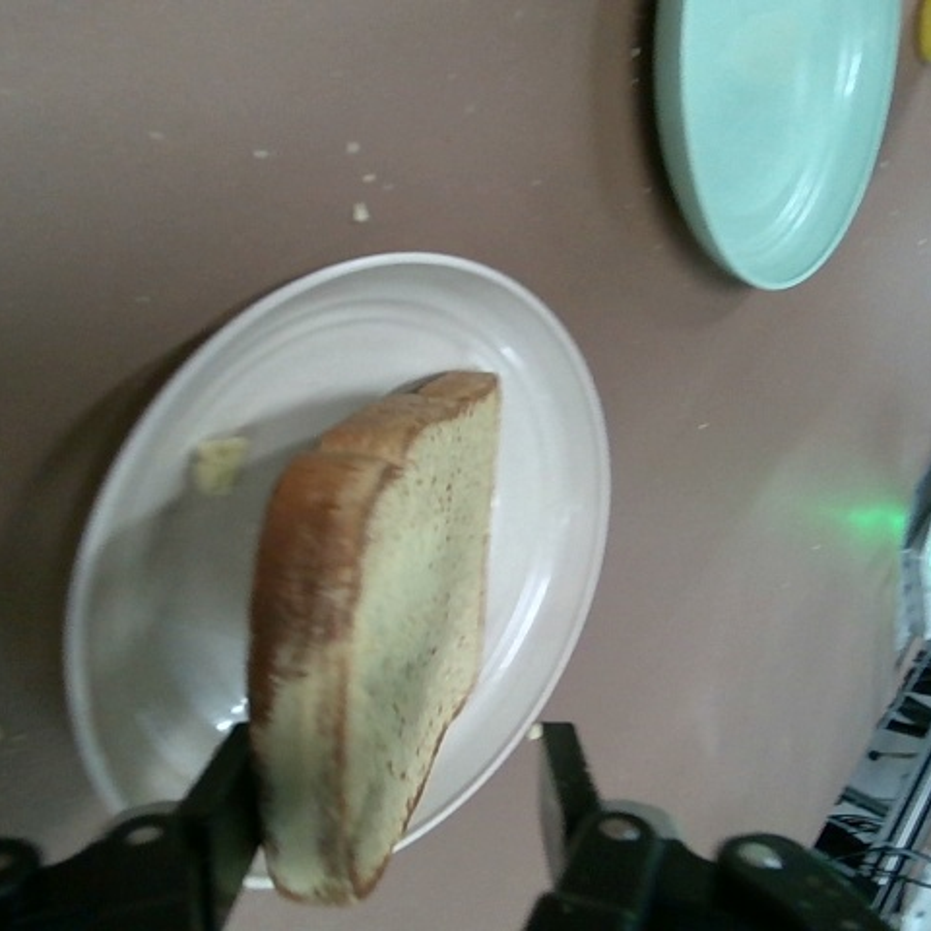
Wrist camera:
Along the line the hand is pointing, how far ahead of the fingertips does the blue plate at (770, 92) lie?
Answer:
8.2 inches
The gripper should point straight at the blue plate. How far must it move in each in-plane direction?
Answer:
right by 6.3 inches and up by 8.9 inches
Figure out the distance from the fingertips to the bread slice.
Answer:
2.2 inches
